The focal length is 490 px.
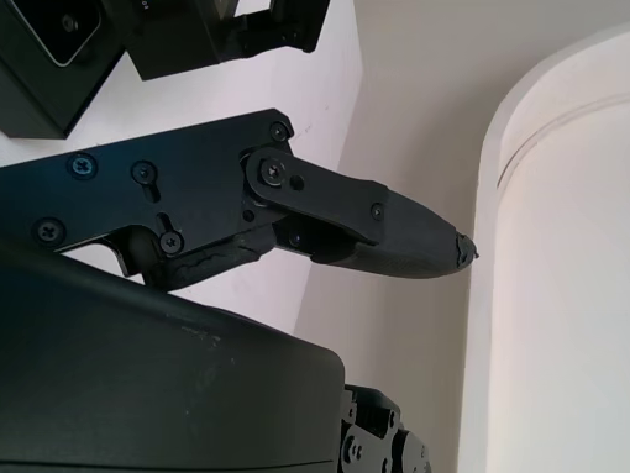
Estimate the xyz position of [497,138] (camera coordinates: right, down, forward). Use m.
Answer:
(0.348, -0.187, 0.927)

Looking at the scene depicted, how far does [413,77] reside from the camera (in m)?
1.25

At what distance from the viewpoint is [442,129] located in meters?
1.18

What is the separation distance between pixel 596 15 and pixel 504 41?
224 millimetres

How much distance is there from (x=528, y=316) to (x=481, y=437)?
0.35m

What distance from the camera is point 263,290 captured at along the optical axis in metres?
0.64

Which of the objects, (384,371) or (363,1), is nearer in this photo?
(384,371)

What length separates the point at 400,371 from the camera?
3.066 ft

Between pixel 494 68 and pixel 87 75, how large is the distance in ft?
3.84

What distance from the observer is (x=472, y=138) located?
115.6 centimetres

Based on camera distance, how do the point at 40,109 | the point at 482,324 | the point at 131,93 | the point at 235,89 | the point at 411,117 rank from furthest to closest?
the point at 411,117 > the point at 482,324 > the point at 235,89 > the point at 131,93 > the point at 40,109

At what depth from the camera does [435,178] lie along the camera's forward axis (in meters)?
1.14

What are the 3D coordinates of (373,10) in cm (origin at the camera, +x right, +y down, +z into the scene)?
(16.7, -64.5, 137.3)

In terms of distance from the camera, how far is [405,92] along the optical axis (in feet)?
4.07

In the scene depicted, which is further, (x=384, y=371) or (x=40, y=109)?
(x=384, y=371)

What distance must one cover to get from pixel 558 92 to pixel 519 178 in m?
0.20

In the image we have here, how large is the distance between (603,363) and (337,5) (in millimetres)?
747

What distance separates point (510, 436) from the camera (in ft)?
2.67

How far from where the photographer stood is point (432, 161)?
1.15 m

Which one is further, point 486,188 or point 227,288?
point 486,188

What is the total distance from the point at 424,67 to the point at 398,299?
0.64m

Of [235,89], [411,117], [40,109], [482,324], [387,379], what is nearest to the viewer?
[40,109]

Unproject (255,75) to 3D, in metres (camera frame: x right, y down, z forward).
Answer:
(-0.064, -0.172, 0.518)
